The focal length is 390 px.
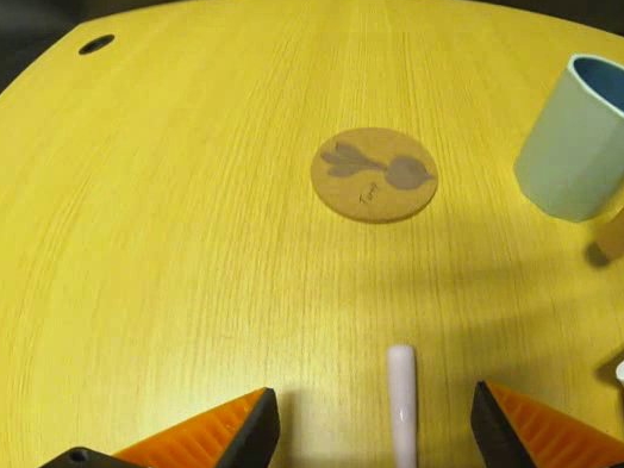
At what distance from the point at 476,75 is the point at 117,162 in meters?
0.323

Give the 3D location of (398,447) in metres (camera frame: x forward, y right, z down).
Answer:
(0.146, 0.035, 0.111)

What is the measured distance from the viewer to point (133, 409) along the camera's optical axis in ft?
0.539

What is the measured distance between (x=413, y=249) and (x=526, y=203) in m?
0.092

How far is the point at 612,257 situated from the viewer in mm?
169

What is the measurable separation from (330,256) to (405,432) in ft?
0.361

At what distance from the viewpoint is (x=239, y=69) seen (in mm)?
305

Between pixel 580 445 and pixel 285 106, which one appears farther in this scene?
pixel 285 106

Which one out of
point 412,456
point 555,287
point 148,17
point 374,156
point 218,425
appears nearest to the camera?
point 218,425

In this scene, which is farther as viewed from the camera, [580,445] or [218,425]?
[218,425]

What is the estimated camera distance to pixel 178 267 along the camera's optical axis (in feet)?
0.680

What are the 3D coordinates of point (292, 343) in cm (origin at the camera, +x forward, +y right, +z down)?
(18.2, -1.1, 6.1)

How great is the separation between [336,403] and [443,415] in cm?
5.3

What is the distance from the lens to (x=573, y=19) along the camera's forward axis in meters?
0.392

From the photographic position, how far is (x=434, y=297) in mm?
193

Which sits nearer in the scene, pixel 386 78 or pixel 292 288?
pixel 292 288

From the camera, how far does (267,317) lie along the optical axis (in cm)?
18.9

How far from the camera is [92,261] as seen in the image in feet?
0.697

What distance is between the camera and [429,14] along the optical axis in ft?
1.230

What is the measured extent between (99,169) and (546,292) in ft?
1.043

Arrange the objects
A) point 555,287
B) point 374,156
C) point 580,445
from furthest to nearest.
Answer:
point 374,156 → point 555,287 → point 580,445

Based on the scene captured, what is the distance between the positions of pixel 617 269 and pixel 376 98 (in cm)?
22.6

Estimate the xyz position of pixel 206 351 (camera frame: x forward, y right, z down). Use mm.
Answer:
(181, -56, 67)
